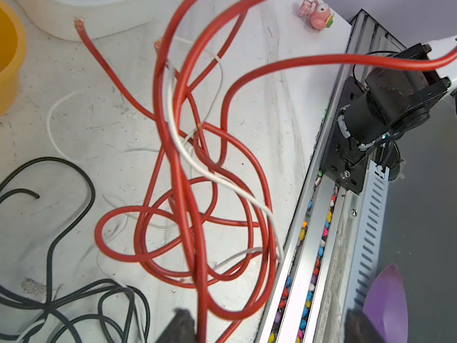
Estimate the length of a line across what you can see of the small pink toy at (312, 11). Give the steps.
Actual size ≈ 6.0 cm
Endpoints: (301, 6), (332, 22)
Size in pixels = √((332 − 301)² + (22 − 6)²) = 35 px
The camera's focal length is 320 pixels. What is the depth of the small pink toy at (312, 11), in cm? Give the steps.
Depth = focal length × actual size / size in pixels = 320 × 6.0 / 35 = 54.9 cm
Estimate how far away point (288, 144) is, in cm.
42.5
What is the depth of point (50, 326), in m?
0.237
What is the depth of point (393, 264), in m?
0.403
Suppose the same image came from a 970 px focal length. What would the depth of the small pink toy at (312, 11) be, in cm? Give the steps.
Depth = focal length × actual size / size in pixels = 970 × 6.0 / 35 = 166.3 cm
